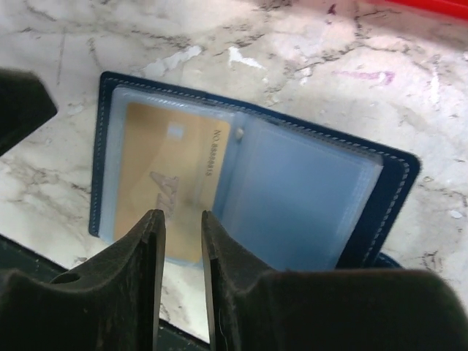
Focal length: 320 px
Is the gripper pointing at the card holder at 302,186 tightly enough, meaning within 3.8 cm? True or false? False
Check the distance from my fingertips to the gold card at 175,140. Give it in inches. 1.6 in
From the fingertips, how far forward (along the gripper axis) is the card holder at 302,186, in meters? 0.020 m
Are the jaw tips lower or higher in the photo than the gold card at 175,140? Lower
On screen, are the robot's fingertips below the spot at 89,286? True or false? False
